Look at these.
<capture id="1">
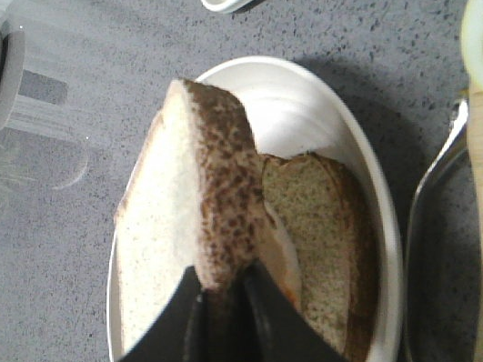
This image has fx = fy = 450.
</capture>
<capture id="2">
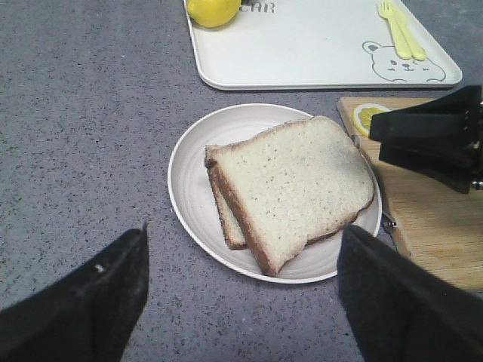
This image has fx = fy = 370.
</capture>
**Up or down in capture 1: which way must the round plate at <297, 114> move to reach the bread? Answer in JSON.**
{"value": "down"}

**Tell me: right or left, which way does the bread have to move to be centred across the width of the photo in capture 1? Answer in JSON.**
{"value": "left"}

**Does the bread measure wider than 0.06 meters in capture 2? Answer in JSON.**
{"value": true}

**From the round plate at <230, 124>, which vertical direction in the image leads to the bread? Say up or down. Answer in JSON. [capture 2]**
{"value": "down"}

